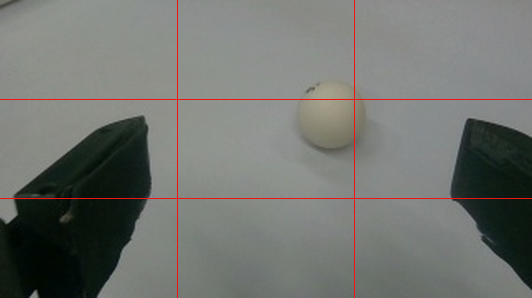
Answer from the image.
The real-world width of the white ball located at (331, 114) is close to 3.8 centimeters.
